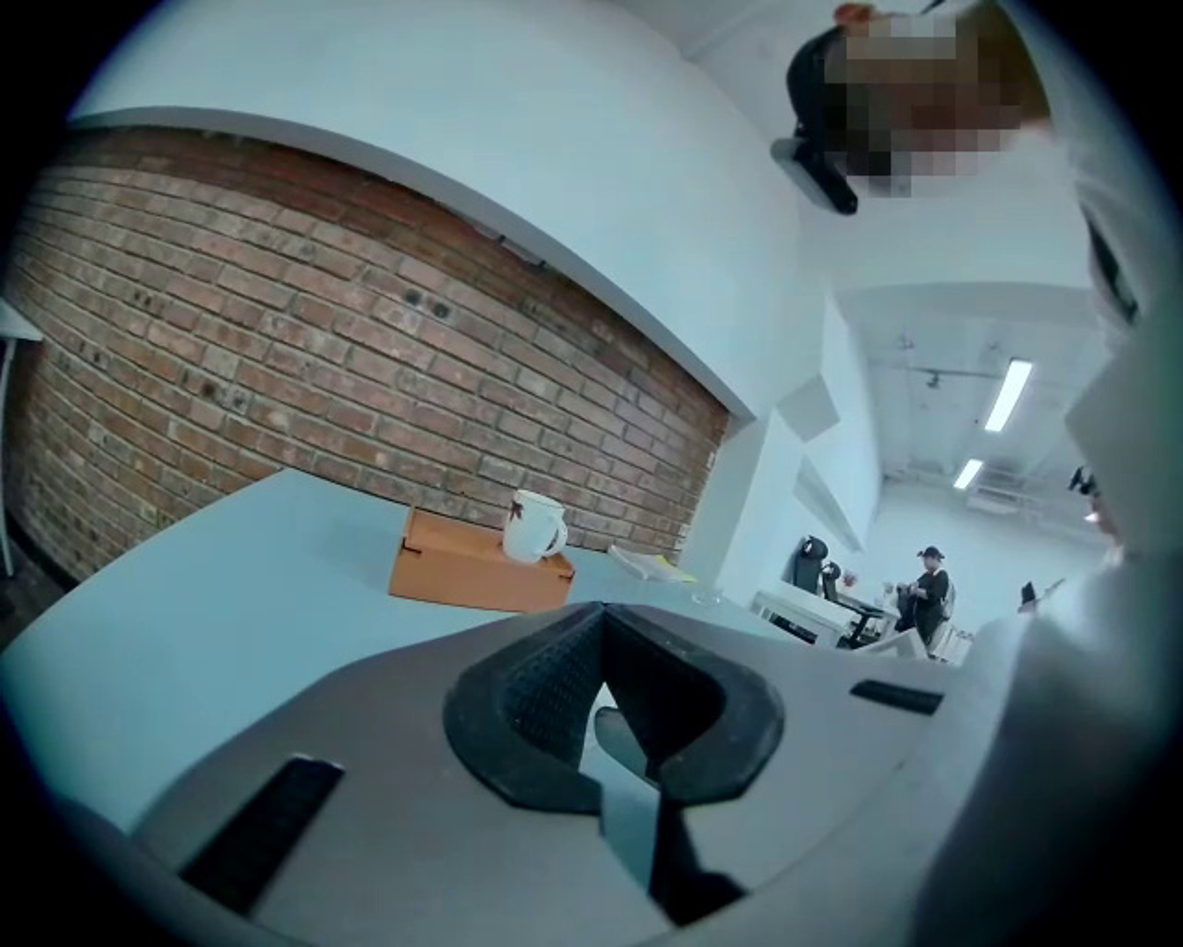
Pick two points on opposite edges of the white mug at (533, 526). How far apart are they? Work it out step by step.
Actual size ≈ 8.3 cm
Edges: (505, 526), (566, 526)
Size in the image = 566 - 505 = 61 px
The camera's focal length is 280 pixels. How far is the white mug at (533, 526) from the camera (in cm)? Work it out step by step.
Distance from the camera = focal length * actual size / size in the image = 280 * 8.3 / 61 = 38.1 cm
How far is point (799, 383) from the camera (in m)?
0.866
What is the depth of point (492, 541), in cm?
39.4
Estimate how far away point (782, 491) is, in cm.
106.1
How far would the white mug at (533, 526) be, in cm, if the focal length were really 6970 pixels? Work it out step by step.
Distance from the camera = focal length * actual size / size in the image = 6970 * 8.3 / 61 = 948.4 cm
